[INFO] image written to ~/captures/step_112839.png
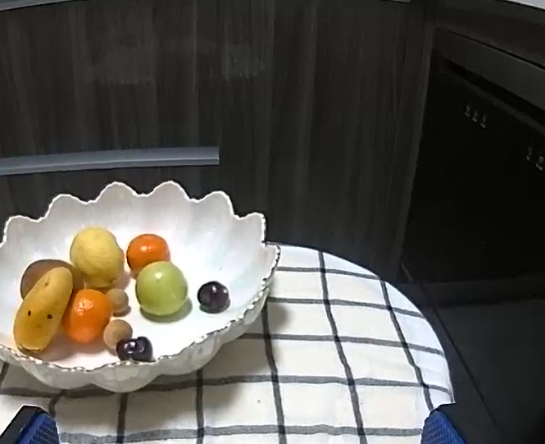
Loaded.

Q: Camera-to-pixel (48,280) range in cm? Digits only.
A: 37.9
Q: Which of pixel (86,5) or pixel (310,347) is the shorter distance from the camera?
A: pixel (310,347)
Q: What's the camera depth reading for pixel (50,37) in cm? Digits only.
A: 84.2
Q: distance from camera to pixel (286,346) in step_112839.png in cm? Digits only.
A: 43.7
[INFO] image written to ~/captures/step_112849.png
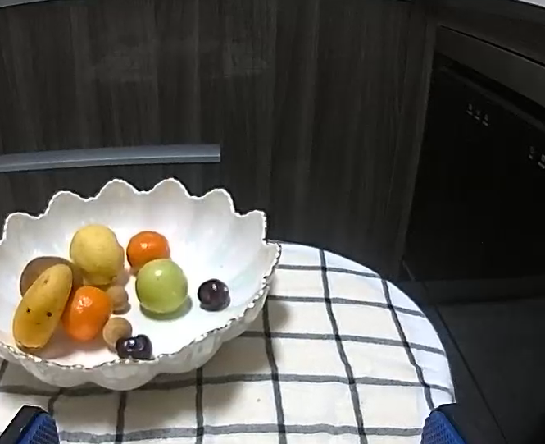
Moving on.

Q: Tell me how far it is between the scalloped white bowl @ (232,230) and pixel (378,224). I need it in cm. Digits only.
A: 66.5
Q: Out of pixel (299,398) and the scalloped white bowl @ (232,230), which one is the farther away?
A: scalloped white bowl @ (232,230)
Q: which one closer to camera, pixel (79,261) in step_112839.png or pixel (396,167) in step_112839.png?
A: pixel (79,261) in step_112839.png
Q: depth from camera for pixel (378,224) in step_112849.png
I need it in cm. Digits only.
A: 111.5
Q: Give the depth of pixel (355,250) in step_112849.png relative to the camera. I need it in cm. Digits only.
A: 114.5
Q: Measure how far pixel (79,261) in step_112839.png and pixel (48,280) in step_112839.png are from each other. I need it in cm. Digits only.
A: 8.1
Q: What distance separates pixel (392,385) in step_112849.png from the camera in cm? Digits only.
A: 39.5
